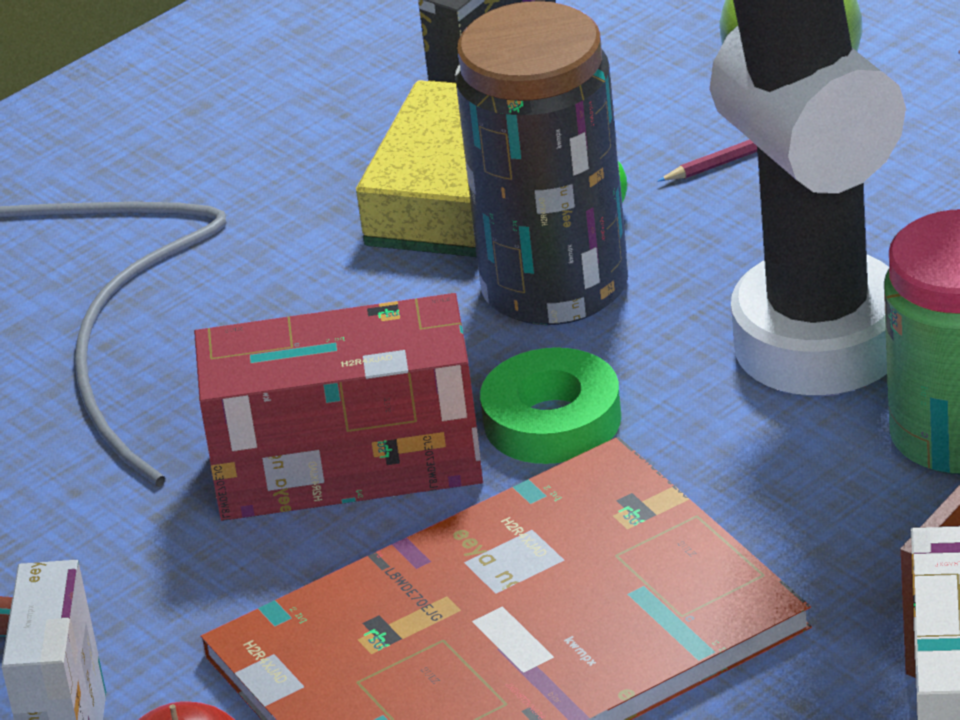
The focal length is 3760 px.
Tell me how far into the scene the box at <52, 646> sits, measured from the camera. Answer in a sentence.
The camera is 1.64 metres from the box at <52, 646>.
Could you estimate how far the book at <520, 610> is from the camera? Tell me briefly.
1.73 metres from the camera.
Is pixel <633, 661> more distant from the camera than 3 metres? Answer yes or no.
No.
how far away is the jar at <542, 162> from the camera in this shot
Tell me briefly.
Looks like 1.85 metres.
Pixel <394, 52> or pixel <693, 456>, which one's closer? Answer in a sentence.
Pixel <693, 456> is closer to the camera.
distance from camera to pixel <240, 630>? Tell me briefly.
1.74 metres from the camera.
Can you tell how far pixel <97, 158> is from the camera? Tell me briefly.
2.09 metres, roughly.
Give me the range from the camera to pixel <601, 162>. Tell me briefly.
Approximately 1.87 metres.
